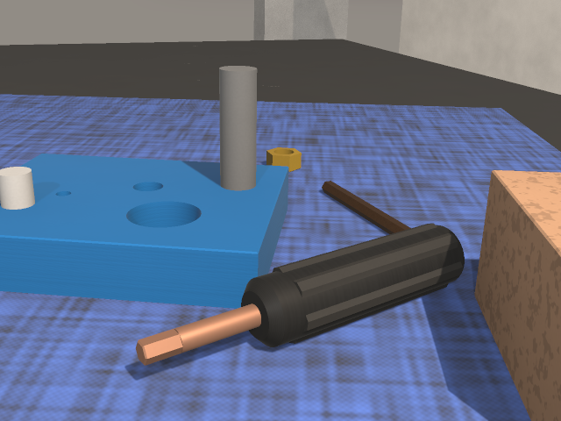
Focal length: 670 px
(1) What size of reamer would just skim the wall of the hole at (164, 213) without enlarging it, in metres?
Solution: 0.026
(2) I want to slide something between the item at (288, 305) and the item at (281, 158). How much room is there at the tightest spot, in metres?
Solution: 0.123
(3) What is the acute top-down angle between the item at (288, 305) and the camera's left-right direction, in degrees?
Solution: 36
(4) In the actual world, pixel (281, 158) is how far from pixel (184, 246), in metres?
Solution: 0.147
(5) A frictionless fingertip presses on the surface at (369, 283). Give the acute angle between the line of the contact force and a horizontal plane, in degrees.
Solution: 24
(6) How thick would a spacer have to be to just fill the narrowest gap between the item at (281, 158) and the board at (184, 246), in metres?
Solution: 0.054
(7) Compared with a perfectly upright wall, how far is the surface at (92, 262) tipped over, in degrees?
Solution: 0
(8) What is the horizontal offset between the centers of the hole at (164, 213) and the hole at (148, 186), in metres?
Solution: 0.031
